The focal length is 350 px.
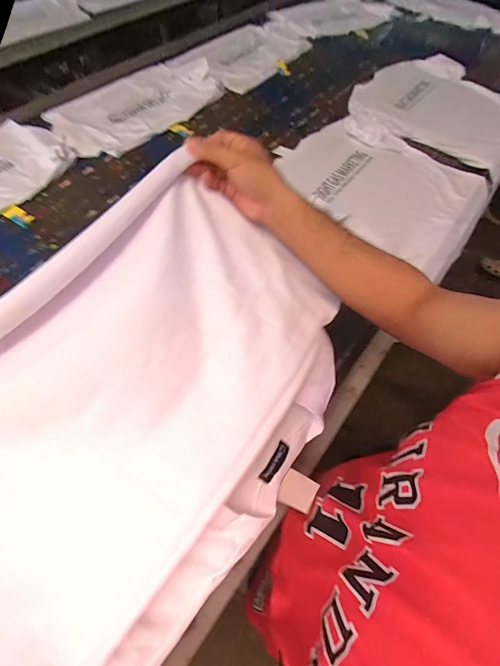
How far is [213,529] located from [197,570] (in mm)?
37

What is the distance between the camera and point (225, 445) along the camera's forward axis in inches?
13.74

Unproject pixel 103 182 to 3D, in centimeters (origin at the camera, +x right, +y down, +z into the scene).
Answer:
(-38.9, -40.0, 91.8)

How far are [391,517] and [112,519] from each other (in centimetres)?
23.7

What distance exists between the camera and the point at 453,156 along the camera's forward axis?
1007mm

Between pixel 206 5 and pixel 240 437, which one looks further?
pixel 206 5

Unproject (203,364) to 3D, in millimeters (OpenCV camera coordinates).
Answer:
(-51, 35, 380)

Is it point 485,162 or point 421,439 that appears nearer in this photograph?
point 421,439

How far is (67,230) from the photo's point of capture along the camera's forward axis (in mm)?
831

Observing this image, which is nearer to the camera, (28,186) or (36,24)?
(28,186)

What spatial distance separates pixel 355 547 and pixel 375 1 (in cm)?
196.1

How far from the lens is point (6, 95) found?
5.666 feet

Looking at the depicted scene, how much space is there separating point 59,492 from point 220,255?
29.6 centimetres

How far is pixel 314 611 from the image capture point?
1.042ft

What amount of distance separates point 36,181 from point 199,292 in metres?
0.771

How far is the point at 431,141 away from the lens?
1.011m

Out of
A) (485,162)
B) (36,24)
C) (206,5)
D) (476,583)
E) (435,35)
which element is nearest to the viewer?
(476,583)

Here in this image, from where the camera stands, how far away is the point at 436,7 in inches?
58.54

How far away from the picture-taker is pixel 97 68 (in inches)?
63.63

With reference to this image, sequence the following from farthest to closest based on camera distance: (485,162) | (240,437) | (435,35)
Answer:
(435,35), (485,162), (240,437)

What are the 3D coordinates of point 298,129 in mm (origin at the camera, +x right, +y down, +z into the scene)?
(147, -618, 1051)

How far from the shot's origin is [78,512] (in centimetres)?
29.7

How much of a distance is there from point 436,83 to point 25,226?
1.372 m
